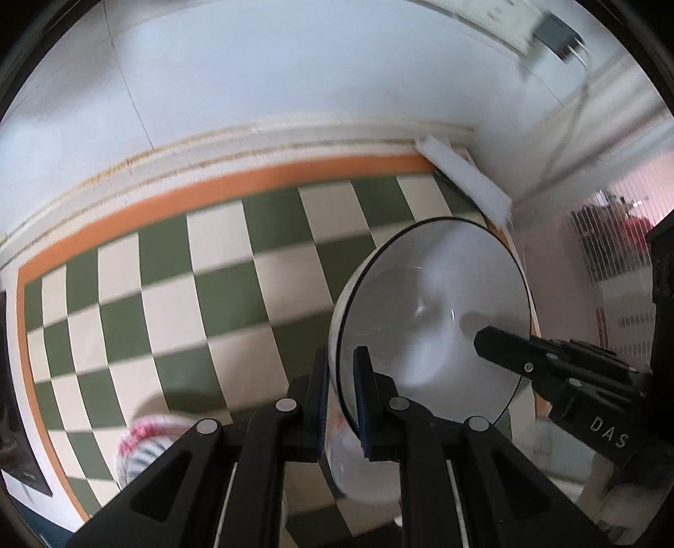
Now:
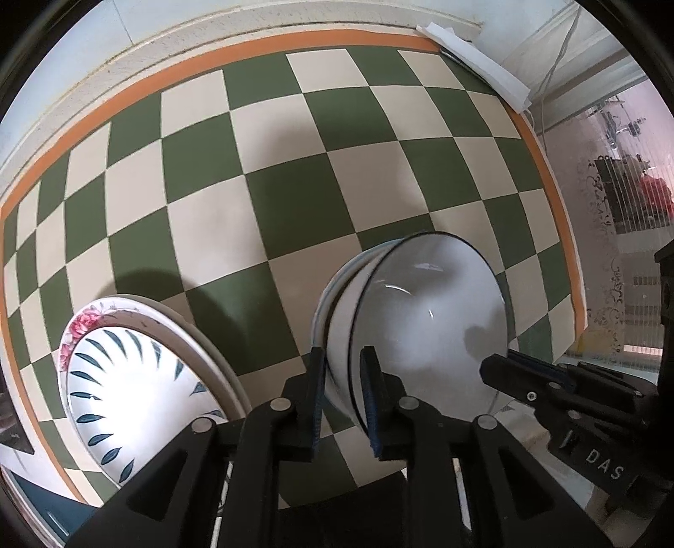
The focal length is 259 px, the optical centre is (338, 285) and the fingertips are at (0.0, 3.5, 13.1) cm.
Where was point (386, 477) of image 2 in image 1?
[379, 528]
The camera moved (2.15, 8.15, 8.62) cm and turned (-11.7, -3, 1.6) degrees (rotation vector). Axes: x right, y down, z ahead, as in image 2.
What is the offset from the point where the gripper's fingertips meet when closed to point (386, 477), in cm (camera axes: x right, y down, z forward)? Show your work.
In image 1: (379, 528)
Lens distortion: too large to triangulate
Depth by eye ~ 21.2 cm
Right of the camera ~ 5.0 cm
Down from the camera ~ 20.1 cm
From the fingertips = (right, down, depth) - fingertips = (5.0, 20.1, 21.2) - (0.0, 3.5, 13.1) = (5.0, 16.6, 8.1) cm
Between the fingers? no
